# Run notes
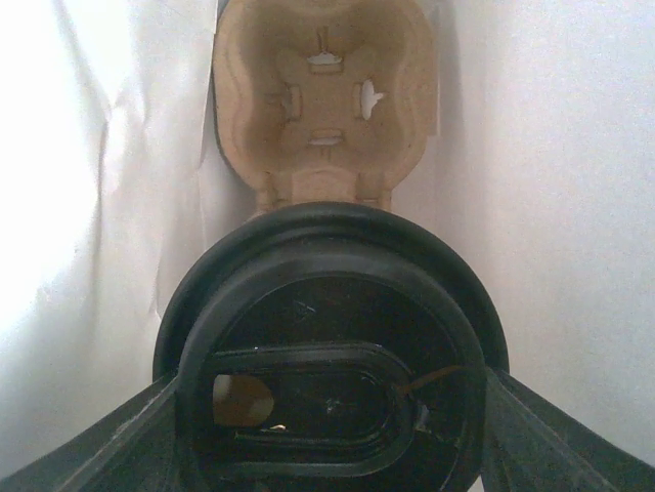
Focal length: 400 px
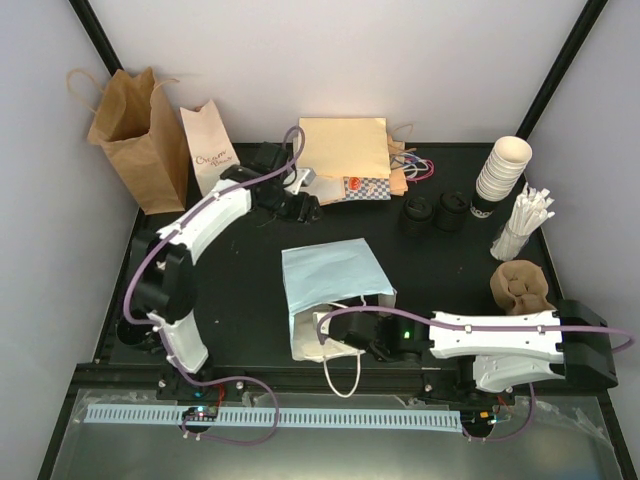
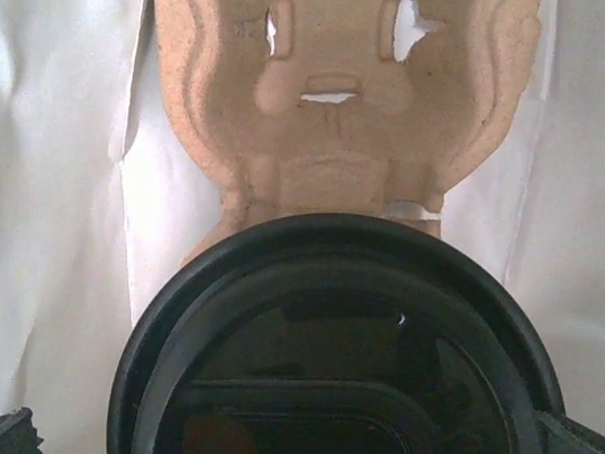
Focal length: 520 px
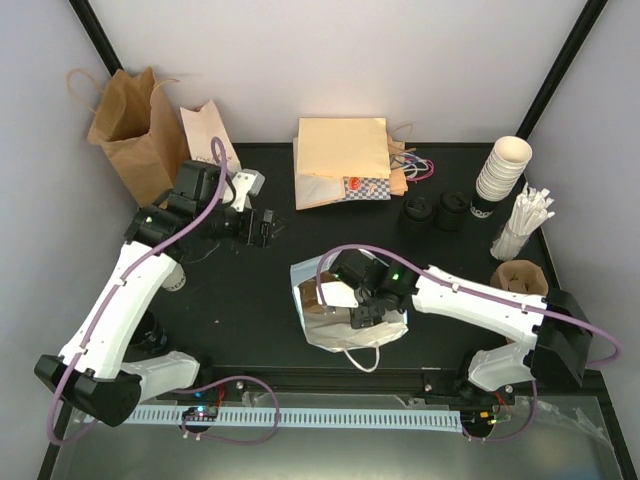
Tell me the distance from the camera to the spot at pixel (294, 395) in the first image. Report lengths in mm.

approximately 88 millimetres

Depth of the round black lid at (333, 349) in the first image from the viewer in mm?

approximately 85 millimetres

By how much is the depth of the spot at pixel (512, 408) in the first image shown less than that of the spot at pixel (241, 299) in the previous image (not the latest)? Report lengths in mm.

34 millimetres

